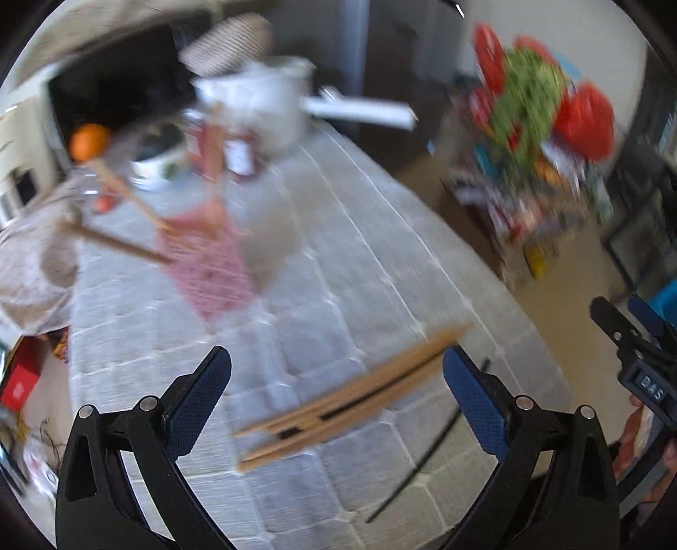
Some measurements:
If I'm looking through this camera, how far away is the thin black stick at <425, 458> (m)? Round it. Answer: 0.18
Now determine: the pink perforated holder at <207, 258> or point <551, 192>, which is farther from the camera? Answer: point <551, 192>
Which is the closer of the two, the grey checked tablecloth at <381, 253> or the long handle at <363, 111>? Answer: grey checked tablecloth
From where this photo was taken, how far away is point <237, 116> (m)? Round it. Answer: 0.34
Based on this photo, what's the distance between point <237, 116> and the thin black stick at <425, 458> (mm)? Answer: 511
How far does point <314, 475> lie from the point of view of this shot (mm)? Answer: 175
